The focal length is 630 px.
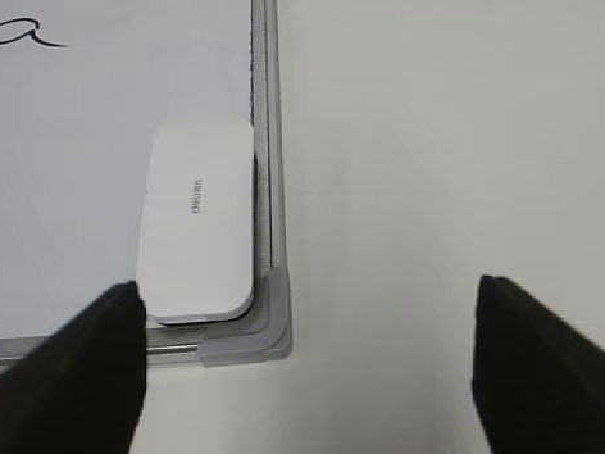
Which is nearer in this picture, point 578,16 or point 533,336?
point 533,336

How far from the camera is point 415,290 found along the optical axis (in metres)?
0.354

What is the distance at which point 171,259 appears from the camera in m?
0.327

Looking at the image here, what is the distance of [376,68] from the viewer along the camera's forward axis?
44.8 cm

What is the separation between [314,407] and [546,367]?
246mm

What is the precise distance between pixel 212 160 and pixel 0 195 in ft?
0.466

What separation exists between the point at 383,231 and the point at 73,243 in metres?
0.184

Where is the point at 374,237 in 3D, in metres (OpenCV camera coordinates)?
(0.043, 0.006, 0.374)

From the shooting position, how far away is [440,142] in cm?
40.9

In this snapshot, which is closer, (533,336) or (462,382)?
(533,336)

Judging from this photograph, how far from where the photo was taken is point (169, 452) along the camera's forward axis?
315 millimetres

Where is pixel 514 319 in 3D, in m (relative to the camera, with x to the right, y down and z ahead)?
(0.033, 0.014, 0.099)

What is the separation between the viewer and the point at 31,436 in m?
0.076

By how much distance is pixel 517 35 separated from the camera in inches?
18.09

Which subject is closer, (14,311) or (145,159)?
(14,311)

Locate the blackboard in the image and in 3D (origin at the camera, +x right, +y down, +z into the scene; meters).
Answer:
(268, 100), at (-0.023, -0.087, 0.428)

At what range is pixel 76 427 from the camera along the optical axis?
91 mm

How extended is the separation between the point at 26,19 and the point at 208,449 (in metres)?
0.361
